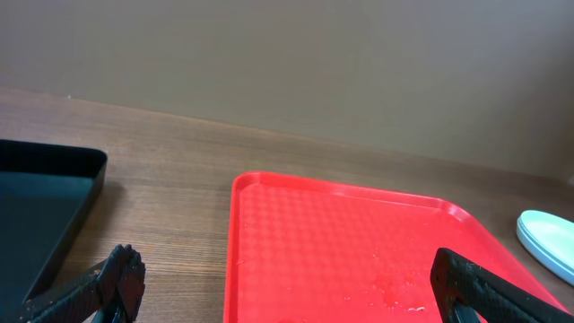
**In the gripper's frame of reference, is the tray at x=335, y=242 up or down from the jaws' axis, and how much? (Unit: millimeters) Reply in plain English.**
The up/down offset of the tray at x=335, y=242 from the tool axis, in the gripper's own frame, is 173mm down.

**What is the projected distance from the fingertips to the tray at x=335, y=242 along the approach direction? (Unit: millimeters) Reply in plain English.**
Ignoring sideways offset, the tray at x=335, y=242 is ahead of the fingertips along the gripper's pointing direction by 206mm.

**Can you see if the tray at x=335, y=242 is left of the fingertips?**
no

